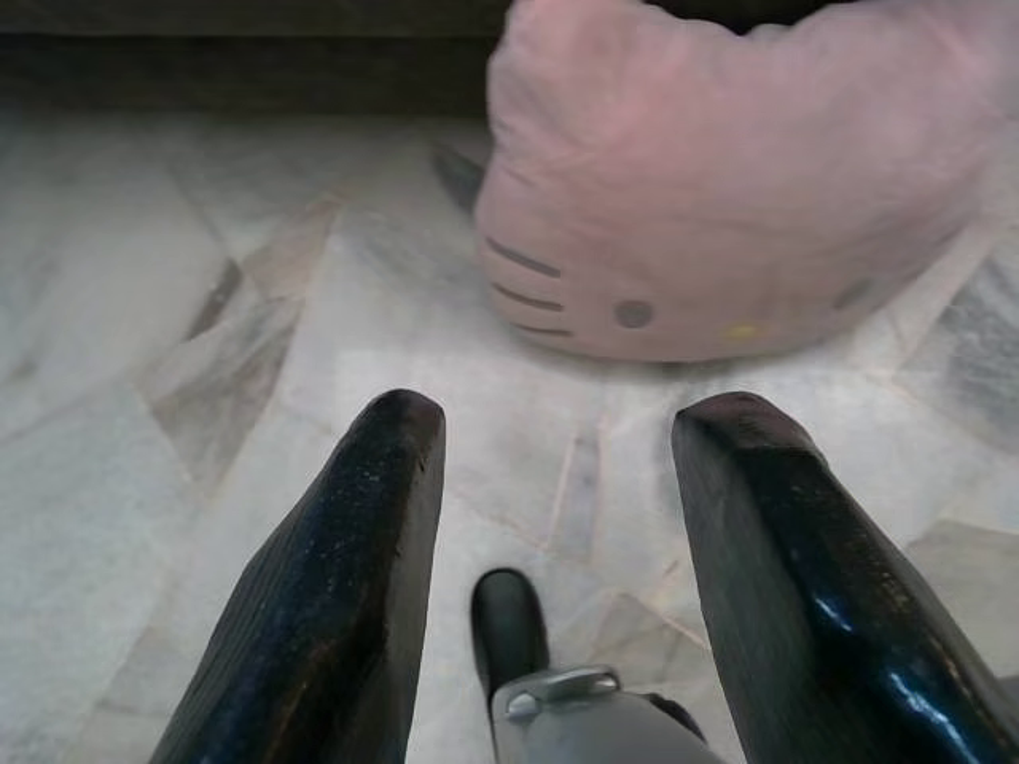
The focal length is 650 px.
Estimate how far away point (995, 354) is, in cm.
66.5
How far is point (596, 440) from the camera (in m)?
0.65
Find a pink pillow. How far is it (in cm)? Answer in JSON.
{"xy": [734, 177], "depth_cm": 42.5}
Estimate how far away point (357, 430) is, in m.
0.08
